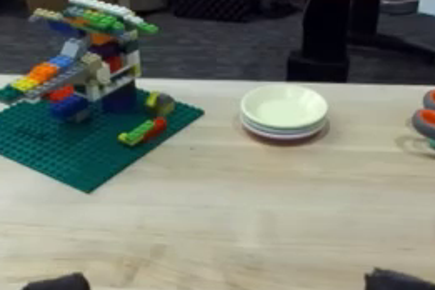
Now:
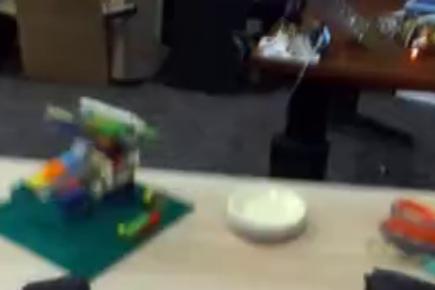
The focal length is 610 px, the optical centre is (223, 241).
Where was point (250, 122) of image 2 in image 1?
[265, 49]
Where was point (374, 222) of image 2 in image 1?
[404, 119]
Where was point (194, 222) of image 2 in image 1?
[203, 126]
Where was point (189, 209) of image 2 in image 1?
[197, 113]
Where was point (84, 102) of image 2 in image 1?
[73, 0]
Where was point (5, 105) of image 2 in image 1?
[11, 44]
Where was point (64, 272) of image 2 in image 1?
[61, 184]
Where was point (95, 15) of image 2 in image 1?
out of view
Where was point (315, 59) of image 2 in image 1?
out of view
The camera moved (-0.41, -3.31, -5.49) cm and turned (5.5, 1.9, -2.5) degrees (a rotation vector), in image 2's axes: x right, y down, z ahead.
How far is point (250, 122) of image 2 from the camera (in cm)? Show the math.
In image 1: (265, 49)
Lens distortion: small
Without the rotation = (265, 49) rotated by (-5.5, -1.9, 2.5) degrees = (251, 113)
Parallax in y = 113 - 122 = -9 px, too small to triangulate
Estimated depth ≈ 299.5 cm
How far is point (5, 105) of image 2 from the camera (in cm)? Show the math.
In image 1: (11, 44)
Lens distortion: small
Without the rotation = (11, 44) rotated by (-5.5, -1.9, 2.5) degrees = (1, 96)
Parallax in y = 96 - 105 = -9 px, too small to triangulate
Estimated depth ≈ 301.4 cm
